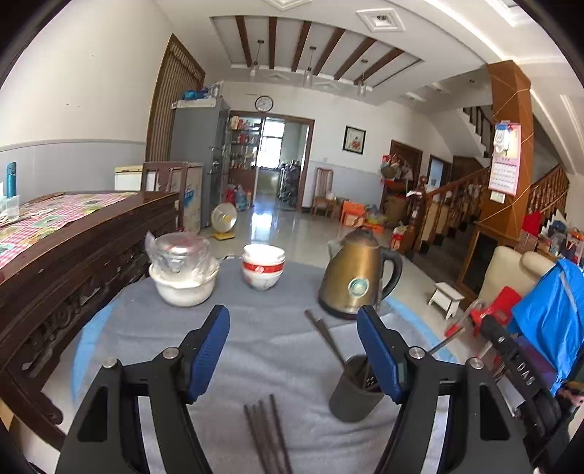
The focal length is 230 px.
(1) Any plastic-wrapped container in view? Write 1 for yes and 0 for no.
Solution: 1
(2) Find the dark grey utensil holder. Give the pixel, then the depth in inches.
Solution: (352, 392), 10.1 inches
